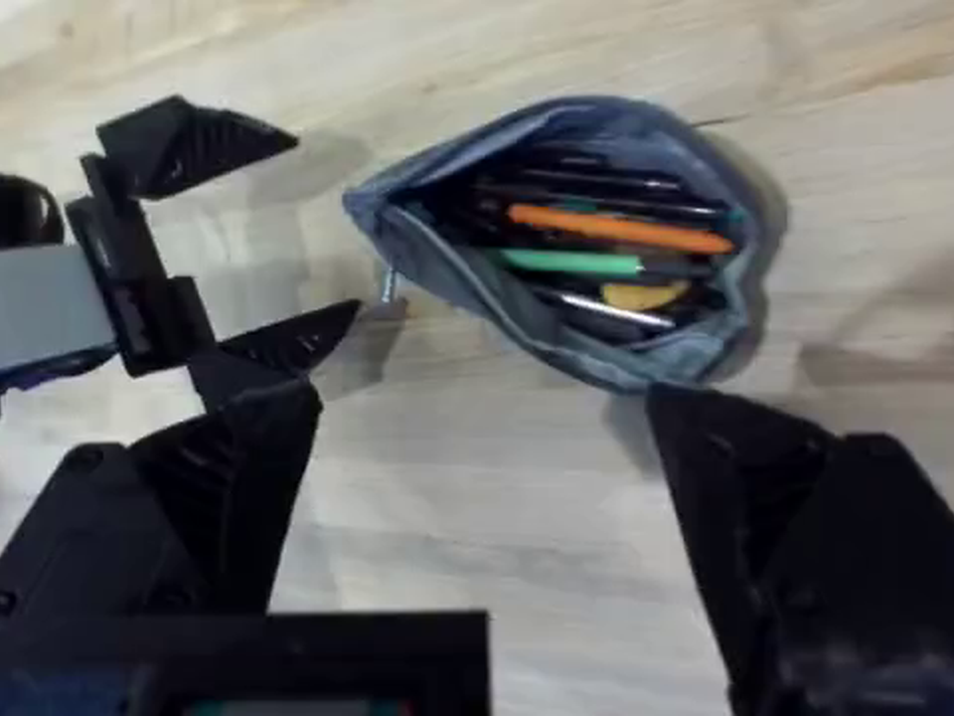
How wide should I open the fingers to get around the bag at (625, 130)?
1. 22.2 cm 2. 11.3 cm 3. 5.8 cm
2
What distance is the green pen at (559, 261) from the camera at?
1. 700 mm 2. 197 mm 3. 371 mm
3
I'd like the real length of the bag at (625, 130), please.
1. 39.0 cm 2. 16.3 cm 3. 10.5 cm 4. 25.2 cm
2
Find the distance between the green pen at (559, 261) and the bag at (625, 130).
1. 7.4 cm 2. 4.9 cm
1
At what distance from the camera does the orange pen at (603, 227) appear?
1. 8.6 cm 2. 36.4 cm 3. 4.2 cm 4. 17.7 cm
2
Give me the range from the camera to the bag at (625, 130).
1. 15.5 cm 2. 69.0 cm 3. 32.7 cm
3
